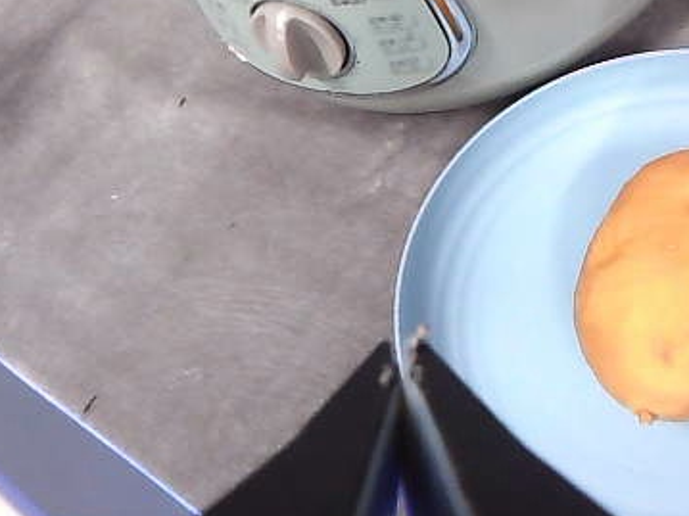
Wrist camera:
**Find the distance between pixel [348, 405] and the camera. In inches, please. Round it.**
4 inches

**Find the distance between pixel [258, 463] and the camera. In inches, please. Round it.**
14 inches

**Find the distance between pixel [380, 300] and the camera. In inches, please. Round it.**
14 inches

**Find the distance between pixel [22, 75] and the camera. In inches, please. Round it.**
20 inches

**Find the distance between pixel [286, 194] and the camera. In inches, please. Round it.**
16 inches

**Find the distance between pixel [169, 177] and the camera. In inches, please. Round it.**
17 inches

